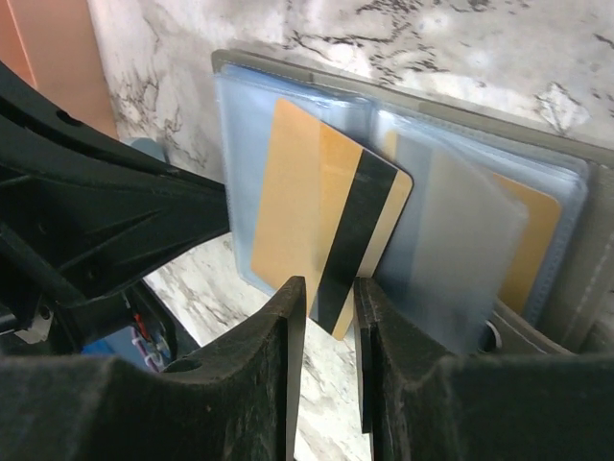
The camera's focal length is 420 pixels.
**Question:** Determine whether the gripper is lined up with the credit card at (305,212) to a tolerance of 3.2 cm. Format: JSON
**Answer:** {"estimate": true}

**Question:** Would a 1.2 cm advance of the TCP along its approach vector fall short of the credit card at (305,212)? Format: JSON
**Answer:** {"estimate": true}

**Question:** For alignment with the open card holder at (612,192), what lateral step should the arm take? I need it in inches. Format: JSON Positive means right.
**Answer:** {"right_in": 2.5}

